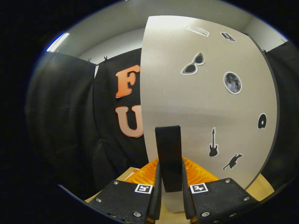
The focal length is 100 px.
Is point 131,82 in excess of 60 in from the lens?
nope
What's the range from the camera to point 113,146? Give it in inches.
around 34.5 in
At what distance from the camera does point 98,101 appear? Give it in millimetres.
around 921 mm
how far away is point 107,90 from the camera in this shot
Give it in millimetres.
around 885 mm
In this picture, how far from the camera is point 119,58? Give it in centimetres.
around 84.9 cm
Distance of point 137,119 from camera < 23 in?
nope
